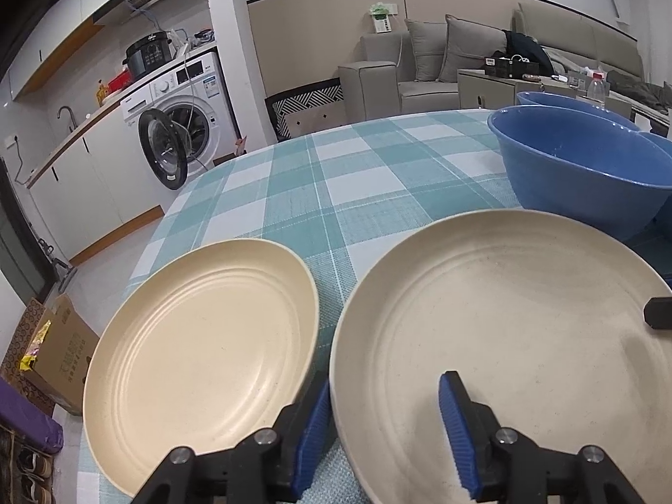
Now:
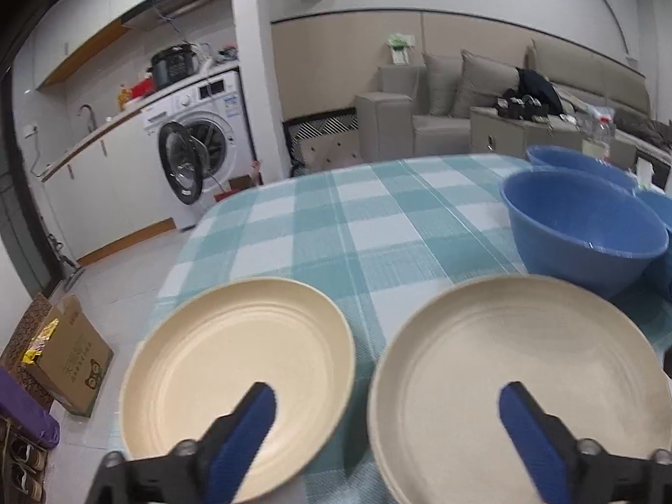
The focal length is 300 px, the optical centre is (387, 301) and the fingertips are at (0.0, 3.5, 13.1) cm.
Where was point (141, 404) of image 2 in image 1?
[104, 391]
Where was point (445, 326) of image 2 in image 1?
[427, 268]
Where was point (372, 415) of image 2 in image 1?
[332, 382]
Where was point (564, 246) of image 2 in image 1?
[567, 172]
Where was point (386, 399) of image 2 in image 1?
[351, 362]
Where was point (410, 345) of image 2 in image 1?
[384, 293]
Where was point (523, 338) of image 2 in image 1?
[525, 283]
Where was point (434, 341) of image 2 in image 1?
[414, 286]
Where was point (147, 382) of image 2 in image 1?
[111, 367]
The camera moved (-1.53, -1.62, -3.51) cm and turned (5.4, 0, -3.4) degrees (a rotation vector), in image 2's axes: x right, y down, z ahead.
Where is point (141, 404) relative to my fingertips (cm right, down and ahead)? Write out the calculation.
Same point in image 1: (104, 391)
Lens distortion: too large to triangulate
Estimated depth ≈ 16.9 cm
Right of the camera ≈ -19.8 cm
Down from the camera ≈ 8.3 cm
Offset = (right, down, depth) - fingertips = (-19.8, 8.3, 16.9) - (0.0, 3.5, 13.1) = (-19.8, 4.8, 3.8) cm
Is that point where the fingertips would close? no
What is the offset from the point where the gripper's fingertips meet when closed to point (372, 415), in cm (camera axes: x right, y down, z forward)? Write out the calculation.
Same point in image 1: (332, 382)
Lens distortion: small
With the camera's turn undone = (332, 382) rotated by (-5.4, 0, 3.4) degrees = (325, 410)
Parallax in x = 325 - 372 = -47 px
Pixels from centre = 325 - 387 = -62 px
Depth = (focal length * move right - pixels from centre * move ahead) / parallax = (300 * (-1.53) - (-62) * (-3.51)) / (-47) = (-459 - 217.62) / (-47) = -676.62 / (-47) = 14.4 cm
Right of the camera ≈ -0.8 cm
Down from the camera ≈ 5.8 cm
Offset = (right, down, depth) - fingertips = (-0.8, 5.8, 14.4) - (0.0, 3.5, 13.1) = (-0.8, 2.3, 1.3) cm
Is that point where the fingertips would close? no
